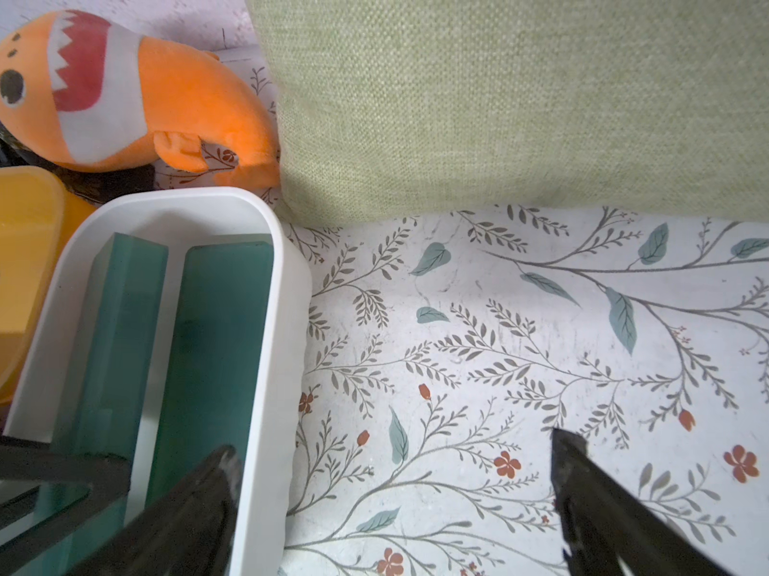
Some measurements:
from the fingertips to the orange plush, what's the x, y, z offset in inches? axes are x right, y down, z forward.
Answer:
(-8.3, -6.9, 5.4)
